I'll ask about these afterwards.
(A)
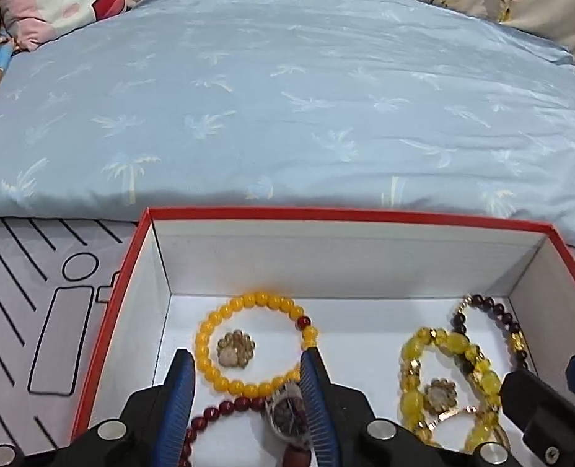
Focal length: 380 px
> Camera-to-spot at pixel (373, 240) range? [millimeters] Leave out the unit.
189
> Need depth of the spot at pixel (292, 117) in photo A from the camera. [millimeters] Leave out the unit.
313
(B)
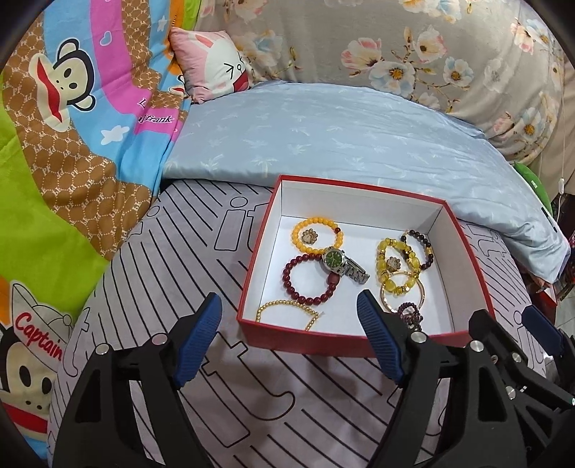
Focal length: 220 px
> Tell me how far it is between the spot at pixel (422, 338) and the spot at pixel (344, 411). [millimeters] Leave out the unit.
131
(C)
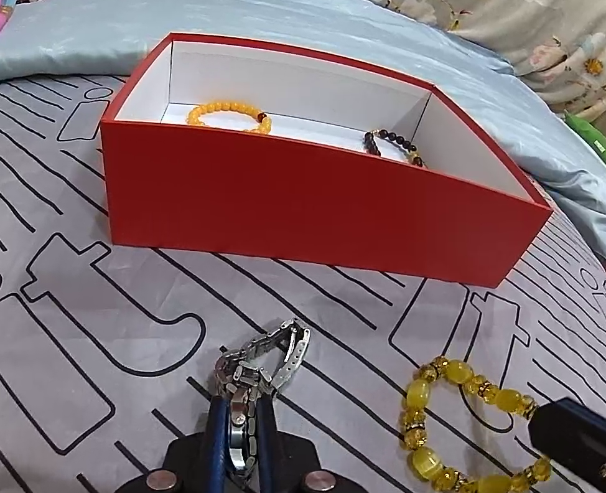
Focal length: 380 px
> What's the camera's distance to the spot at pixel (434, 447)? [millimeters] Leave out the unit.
137
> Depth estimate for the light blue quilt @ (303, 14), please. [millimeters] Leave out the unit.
638
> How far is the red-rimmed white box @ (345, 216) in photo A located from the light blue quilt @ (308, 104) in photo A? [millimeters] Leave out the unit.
188
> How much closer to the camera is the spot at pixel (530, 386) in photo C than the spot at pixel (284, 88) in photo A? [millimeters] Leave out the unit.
186
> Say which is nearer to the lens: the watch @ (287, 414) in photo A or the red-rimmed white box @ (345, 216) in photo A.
watch
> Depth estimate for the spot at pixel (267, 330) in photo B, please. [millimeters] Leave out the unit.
136
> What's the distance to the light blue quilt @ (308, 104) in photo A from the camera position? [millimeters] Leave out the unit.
335
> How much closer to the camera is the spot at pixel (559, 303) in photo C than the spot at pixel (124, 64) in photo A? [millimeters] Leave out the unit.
176
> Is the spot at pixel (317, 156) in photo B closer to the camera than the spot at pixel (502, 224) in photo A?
No
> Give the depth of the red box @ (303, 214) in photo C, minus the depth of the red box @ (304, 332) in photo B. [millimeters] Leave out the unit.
38
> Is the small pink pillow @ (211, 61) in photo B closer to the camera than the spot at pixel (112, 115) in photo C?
No
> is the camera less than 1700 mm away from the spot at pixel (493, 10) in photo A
Yes
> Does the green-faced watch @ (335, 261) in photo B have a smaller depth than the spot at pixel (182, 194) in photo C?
No
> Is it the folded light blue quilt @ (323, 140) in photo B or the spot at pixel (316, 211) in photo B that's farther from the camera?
folded light blue quilt @ (323, 140) in photo B
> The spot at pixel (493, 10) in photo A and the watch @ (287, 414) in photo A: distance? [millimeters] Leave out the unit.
1110
